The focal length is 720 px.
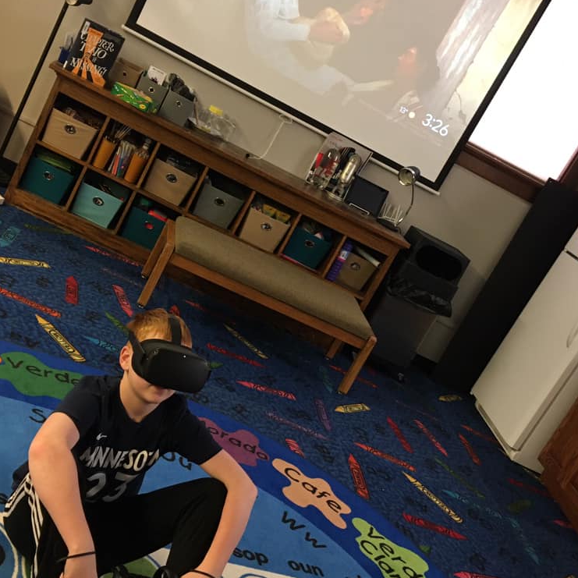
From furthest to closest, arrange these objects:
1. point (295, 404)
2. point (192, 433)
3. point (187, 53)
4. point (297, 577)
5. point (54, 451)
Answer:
1. point (187, 53)
2. point (295, 404)
3. point (297, 577)
4. point (192, 433)
5. point (54, 451)

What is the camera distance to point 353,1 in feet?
13.6

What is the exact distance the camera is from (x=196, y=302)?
152 inches

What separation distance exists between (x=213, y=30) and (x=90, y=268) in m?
1.62

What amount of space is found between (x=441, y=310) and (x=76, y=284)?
6.91 ft

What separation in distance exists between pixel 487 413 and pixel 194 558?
3083mm

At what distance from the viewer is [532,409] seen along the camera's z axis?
387 centimetres

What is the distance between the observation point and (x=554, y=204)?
4376mm

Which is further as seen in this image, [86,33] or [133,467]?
[86,33]

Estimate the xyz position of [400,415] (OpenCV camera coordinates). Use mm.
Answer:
(596, 674, 3857)

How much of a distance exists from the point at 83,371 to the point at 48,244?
114cm

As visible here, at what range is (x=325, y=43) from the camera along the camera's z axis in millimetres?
4218

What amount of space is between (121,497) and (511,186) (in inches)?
141

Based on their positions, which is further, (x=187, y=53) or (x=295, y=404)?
(x=187, y=53)

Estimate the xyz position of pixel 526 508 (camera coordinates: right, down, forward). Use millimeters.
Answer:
(1140, 1052, 3489)

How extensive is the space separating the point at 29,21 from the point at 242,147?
55.9 inches

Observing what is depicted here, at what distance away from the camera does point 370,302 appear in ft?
14.3

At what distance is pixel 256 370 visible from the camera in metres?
3.45

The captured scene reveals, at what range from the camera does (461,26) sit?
13.9ft

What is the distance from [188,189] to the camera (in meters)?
3.97

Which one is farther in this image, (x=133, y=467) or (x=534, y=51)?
(x=534, y=51)

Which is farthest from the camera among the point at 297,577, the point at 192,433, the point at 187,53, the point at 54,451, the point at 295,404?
the point at 187,53

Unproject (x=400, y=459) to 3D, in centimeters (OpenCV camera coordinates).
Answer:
(52, 79, 335)
